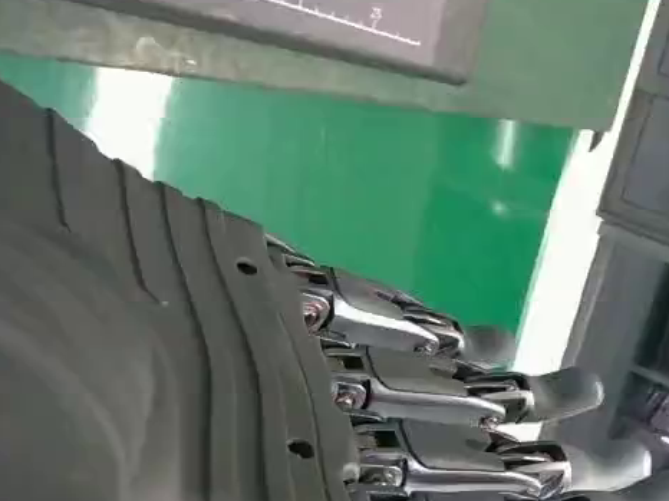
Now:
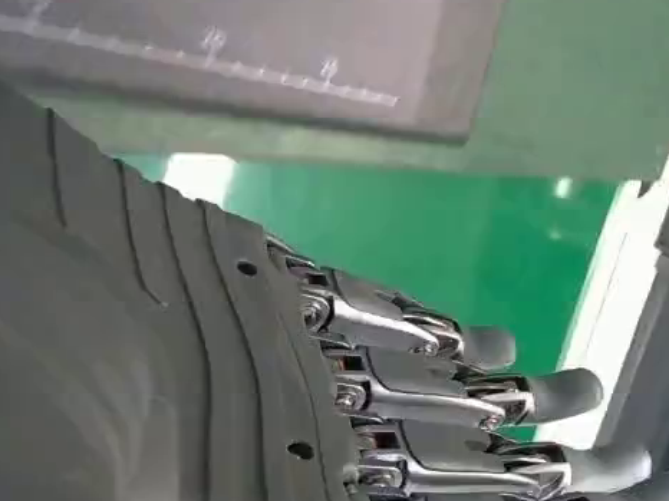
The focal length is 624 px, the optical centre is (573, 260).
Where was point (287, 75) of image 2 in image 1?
[338, 13]
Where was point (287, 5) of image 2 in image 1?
out of view
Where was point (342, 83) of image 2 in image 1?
[377, 23]
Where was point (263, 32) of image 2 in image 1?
out of view
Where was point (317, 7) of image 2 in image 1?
out of view
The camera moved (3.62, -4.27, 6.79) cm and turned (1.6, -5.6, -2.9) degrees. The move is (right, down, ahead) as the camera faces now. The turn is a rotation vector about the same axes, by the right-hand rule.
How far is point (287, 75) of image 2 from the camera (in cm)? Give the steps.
In image 1: (338, 13)
Lens distortion: small
Without the rotation = (338, 13) rotated by (-1.6, 5.6, 2.9) degrees = (419, 30)
Parallax in x = 419 - 287 = 132 px
Pixels from centre = 419 - 573 = -154 px
Depth = (focal length × move right - pixels from centre × move ahead) / parallax = (624 × 3.62 - (-154) × 6.79) / 132 = (2258.88 - (-1045.66)) / 132 = 3304.54 / 132 = 25.0 cm
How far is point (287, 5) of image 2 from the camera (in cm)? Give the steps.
In image 1: out of view, so can't triangulate
Estimated depth ≈ 23.7 cm
